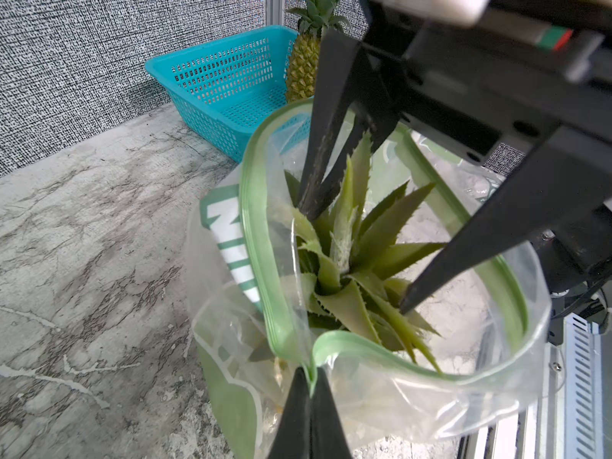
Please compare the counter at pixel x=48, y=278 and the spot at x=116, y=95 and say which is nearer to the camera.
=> The counter at pixel x=48, y=278.
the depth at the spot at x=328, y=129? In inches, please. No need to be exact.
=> About 5in.
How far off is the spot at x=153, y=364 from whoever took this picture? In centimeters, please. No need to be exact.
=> About 27cm.
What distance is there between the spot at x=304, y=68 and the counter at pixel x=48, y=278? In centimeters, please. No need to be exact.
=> About 49cm.
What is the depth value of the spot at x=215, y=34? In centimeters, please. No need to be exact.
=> About 61cm.
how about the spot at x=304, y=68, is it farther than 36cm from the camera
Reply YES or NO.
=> YES.
